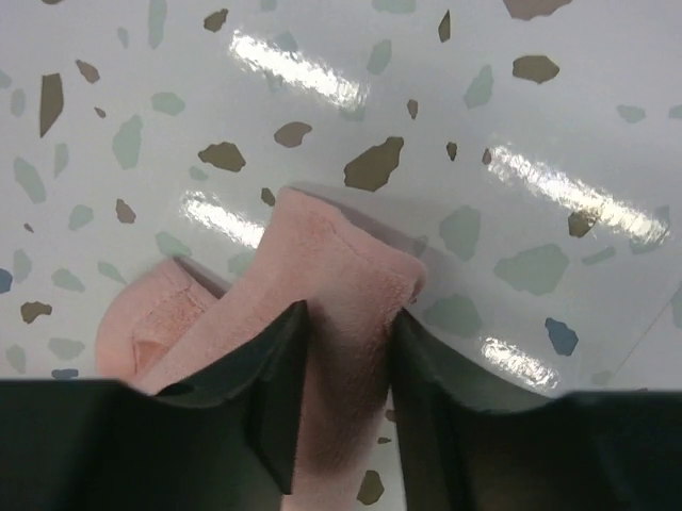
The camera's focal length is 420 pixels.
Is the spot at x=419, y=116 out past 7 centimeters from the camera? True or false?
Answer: true
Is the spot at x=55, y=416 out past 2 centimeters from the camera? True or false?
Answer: true
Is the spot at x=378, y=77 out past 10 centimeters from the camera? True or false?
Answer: true
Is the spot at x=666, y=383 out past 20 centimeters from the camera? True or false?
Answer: false
